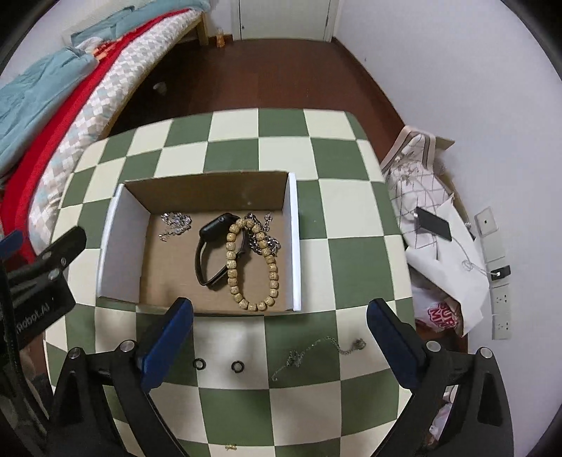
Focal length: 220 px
### Any idea how far the spot at (206, 156) is from the spot at (365, 220)? (in cm) Number only.
23.3

### Any idea how far the spot at (427, 182) is from the spot at (381, 228)? (in cm) Number only.
55.2

### Any idea how far the spot at (405, 156) is from the spot at (174, 74)? (in cm) Number only.
161.6

